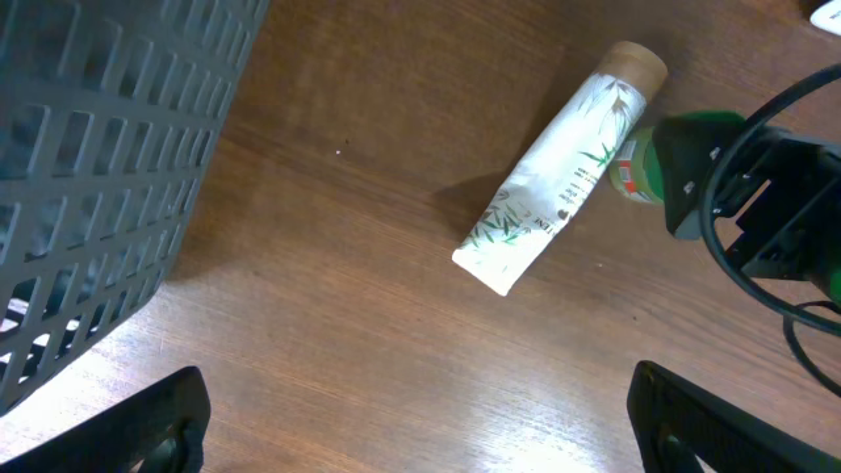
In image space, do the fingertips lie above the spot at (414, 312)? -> no
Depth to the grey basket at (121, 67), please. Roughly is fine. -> 0.18 metres
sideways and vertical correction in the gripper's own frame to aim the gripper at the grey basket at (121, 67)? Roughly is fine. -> left by 0.12 metres; up by 0.06 metres
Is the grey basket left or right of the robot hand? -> left
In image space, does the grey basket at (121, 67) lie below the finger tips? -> no
